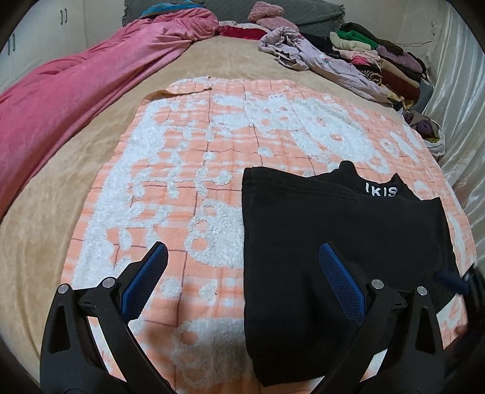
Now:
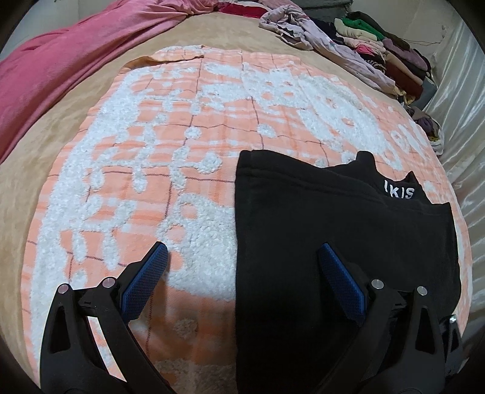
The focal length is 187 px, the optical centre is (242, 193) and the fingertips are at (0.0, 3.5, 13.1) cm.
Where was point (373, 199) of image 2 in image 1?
[351, 198]
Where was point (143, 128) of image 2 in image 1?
[170, 153]
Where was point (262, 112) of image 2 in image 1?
[262, 136]
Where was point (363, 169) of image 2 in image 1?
[343, 175]
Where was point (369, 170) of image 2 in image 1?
[349, 176]
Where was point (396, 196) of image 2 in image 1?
[378, 195]
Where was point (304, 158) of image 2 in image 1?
[294, 171]
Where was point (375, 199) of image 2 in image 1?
[352, 198]
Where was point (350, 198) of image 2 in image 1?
[327, 197]
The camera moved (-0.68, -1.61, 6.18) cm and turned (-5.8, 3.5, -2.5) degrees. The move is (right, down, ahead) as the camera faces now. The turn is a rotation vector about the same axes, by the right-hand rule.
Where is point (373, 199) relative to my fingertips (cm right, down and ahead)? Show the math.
Match in image 1: (351, 198)
Lens distortion: too large to triangulate
Depth by eye ~ 14.5 cm
Right of the camera ~ 12.5 cm
Down from the camera ~ 0.6 cm
Offset = (right, down, depth) - fingertips = (12.5, 0.6, 14.5) - (0.0, 3.5, 13.1) = (12.5, -2.9, 1.4) cm
Is that point where the fingertips would close? no
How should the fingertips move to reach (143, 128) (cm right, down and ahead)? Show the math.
Match in image 1: (170, 153)
Lens distortion: too large to triangulate
Depth by eye ~ 17.1 cm
Right of the camera ~ -10.6 cm
Down from the camera ~ -7.0 cm
Offset = (right, down, depth) - fingertips = (-10.6, -7.0, 17.1) - (0.0, 3.5, 13.1) = (-10.6, -10.5, 4.0) cm
Is that point where the fingertips would close? no
